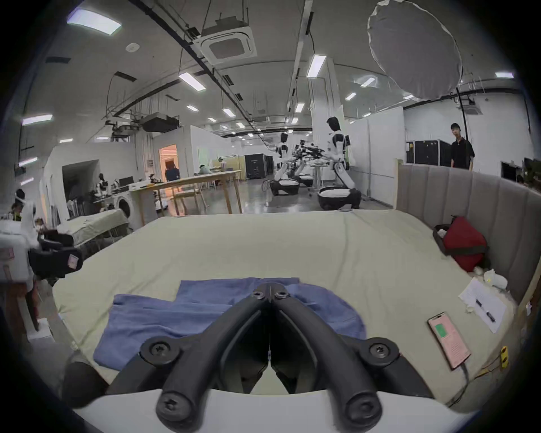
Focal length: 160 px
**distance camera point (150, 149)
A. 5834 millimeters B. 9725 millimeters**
A

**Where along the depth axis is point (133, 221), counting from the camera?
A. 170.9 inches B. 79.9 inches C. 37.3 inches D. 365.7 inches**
B

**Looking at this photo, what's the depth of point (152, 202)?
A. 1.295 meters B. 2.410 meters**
B

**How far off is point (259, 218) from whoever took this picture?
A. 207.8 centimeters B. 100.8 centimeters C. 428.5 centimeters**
B

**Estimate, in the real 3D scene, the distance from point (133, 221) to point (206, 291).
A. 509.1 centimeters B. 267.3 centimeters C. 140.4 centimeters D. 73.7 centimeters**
B

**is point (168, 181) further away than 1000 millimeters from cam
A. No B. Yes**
B

